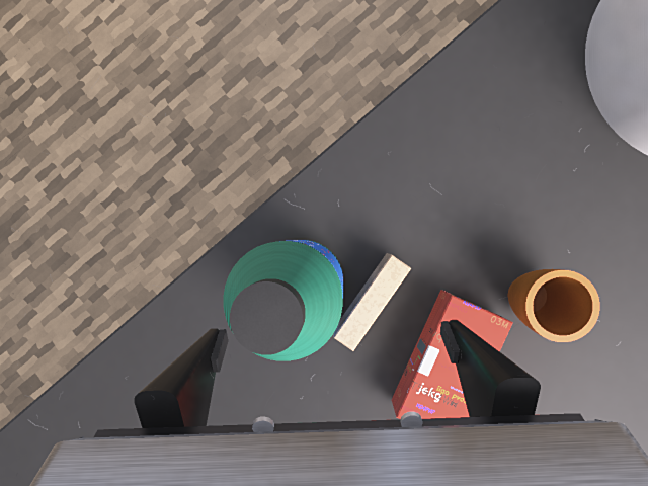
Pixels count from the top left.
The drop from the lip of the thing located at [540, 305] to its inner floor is 5 centimetres.
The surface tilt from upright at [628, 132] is 6°.
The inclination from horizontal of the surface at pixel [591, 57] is 84°.
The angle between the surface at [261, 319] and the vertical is 90°.
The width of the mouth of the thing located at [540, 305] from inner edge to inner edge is 4 centimetres.
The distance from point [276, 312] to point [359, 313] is 13 centimetres.
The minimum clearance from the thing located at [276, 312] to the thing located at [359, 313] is 1 centimetre.
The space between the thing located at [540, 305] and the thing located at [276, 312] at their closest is 11 centimetres.
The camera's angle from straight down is 3°.
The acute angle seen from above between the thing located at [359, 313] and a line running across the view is 55°.
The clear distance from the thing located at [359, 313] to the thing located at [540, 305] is 7 centimetres.
